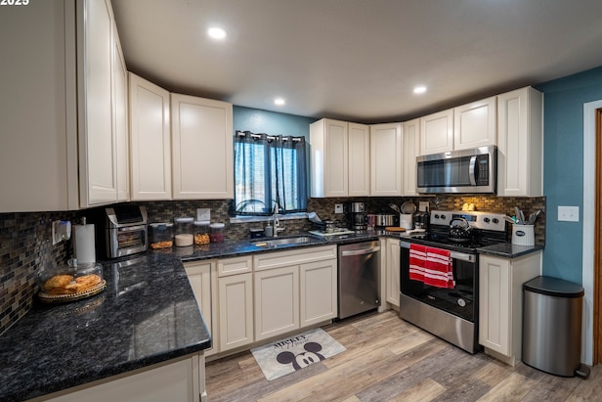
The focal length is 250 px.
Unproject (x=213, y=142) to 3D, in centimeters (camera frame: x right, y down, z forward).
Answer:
(-82, -55, 238)

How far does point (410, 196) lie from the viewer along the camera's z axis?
10.5 ft

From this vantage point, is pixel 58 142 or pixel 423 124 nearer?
pixel 58 142

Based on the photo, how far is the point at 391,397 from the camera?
5.80 feet

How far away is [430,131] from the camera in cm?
293

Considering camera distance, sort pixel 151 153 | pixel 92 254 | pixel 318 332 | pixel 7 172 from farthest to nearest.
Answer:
pixel 318 332, pixel 151 153, pixel 92 254, pixel 7 172

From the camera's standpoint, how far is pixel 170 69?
1.98 metres

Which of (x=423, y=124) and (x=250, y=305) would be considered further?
(x=423, y=124)

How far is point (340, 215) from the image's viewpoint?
139 inches

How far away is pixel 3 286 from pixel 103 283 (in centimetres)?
42

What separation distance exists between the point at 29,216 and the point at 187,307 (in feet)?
2.62

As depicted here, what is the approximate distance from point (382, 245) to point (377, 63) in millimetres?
1933

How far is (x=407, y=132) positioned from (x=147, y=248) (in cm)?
311

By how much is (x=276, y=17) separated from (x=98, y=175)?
1.20m

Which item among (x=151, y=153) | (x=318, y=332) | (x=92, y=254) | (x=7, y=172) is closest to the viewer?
(x=7, y=172)

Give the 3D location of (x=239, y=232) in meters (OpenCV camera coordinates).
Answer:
(-0.68, 0.35, 2.80)

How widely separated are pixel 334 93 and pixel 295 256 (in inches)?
64.4

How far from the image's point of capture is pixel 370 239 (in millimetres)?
2889

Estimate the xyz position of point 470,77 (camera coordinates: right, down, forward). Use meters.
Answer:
(1.44, -1.05, 2.19)

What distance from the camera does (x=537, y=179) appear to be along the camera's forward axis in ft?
7.50

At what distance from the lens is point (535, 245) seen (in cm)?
230

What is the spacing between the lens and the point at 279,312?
2.38m
